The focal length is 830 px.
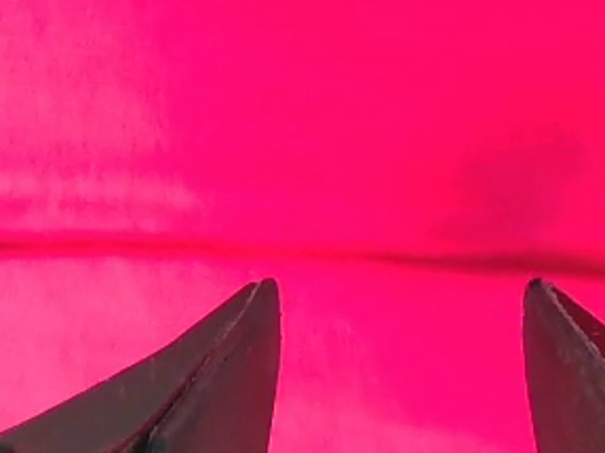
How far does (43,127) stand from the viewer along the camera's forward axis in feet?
0.59

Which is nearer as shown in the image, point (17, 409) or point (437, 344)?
point (437, 344)

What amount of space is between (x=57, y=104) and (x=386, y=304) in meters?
0.08

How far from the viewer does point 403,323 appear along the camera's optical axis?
0.19m

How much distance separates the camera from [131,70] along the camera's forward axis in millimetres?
169

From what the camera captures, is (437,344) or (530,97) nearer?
(530,97)

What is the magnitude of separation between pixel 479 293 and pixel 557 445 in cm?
6.6

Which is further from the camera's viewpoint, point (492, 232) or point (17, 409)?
point (17, 409)

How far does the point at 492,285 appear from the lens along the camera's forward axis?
0.17 m

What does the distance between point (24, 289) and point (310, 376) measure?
0.233 feet

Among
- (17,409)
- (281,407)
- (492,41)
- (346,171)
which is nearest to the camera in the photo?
(492,41)

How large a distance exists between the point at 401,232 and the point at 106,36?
0.07 meters

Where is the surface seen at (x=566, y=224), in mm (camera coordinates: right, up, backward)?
(54, 0, -164)

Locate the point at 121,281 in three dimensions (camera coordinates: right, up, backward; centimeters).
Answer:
(-4.1, -1.3, -19.9)

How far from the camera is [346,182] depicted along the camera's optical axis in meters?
0.17

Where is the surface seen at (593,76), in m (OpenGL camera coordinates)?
(0.053, 0.027, -0.146)

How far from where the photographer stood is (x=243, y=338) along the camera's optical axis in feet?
0.38

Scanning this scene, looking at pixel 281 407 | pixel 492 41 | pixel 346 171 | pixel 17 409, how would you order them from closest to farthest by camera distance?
pixel 492 41 → pixel 346 171 → pixel 281 407 → pixel 17 409

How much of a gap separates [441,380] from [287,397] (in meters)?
0.04

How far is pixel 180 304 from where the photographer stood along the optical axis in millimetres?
198

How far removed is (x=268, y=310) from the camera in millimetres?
137

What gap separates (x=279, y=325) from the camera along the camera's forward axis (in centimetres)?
14.8
